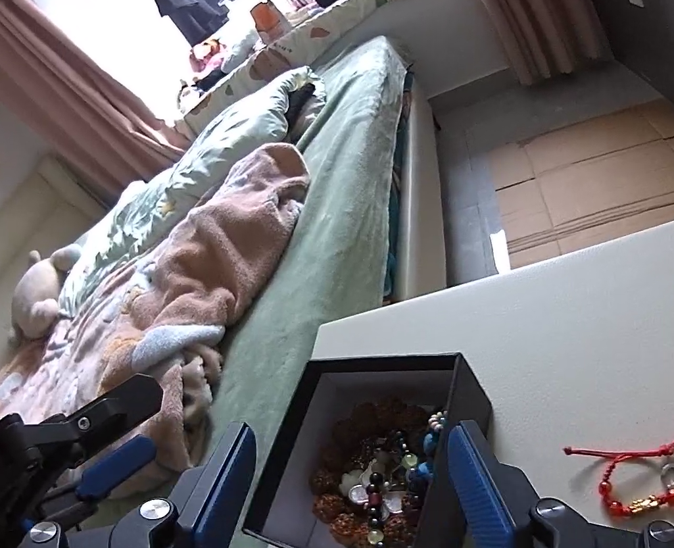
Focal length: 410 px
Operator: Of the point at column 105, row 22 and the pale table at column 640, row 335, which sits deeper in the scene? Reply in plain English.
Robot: Looks like the point at column 105, row 22.
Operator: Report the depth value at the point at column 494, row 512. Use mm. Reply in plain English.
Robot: Depth: 72 millimeters.
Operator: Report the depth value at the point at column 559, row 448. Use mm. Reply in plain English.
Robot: Estimated at 176 millimeters.
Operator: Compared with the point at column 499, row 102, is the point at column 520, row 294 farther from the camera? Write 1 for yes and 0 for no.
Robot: 0
